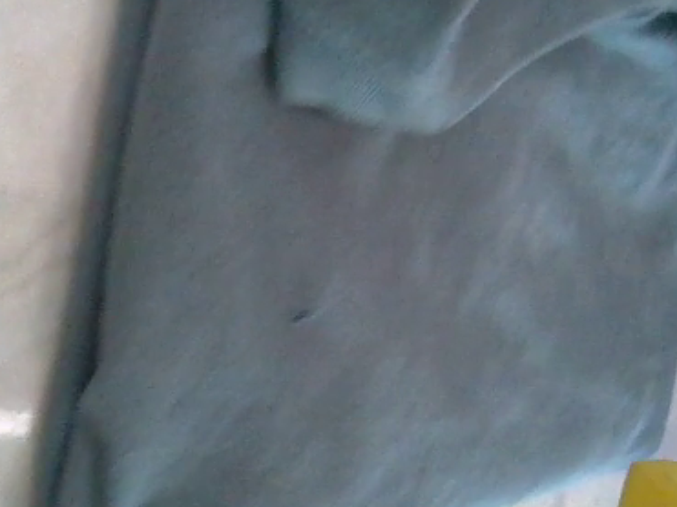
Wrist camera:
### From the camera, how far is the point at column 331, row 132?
177 millimeters.

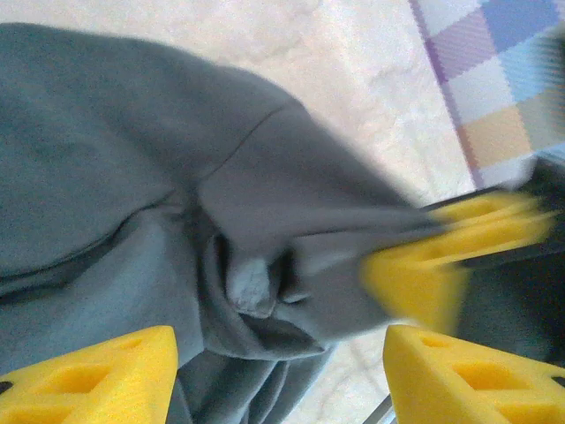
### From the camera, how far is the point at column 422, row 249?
134 millimeters.

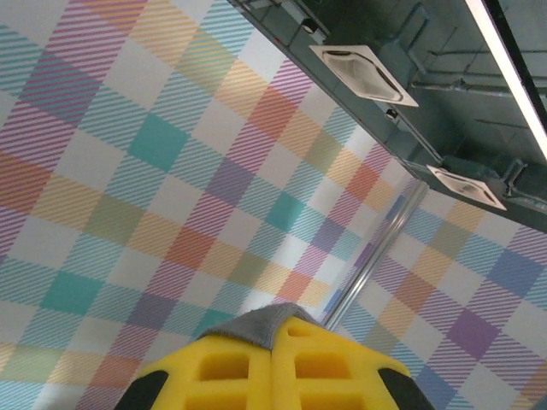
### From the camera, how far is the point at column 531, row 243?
785 millimeters.

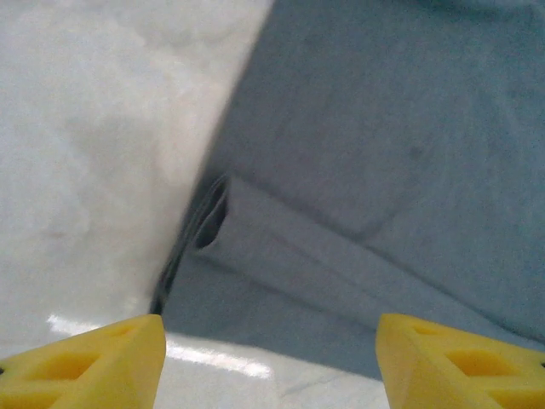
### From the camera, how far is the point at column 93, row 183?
142 millimeters.

